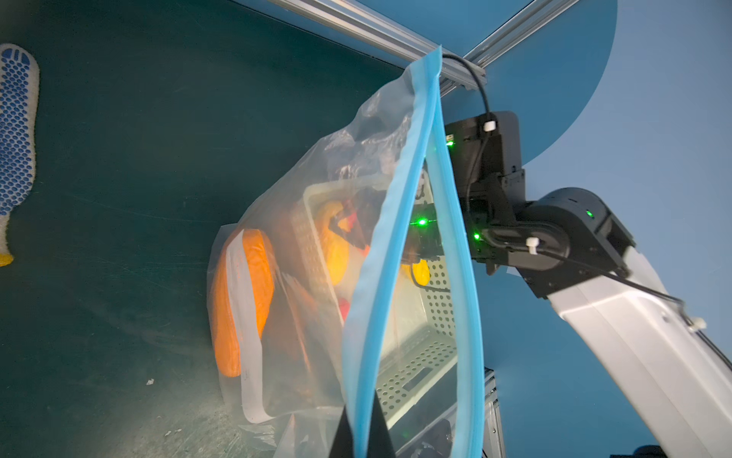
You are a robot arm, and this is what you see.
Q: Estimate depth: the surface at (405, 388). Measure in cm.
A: 40
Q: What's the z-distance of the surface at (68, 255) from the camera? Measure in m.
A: 0.25
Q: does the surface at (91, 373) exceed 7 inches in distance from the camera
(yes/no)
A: yes
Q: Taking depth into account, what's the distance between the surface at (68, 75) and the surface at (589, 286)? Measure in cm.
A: 51
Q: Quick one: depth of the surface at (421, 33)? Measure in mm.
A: 469
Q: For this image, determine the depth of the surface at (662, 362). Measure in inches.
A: 7
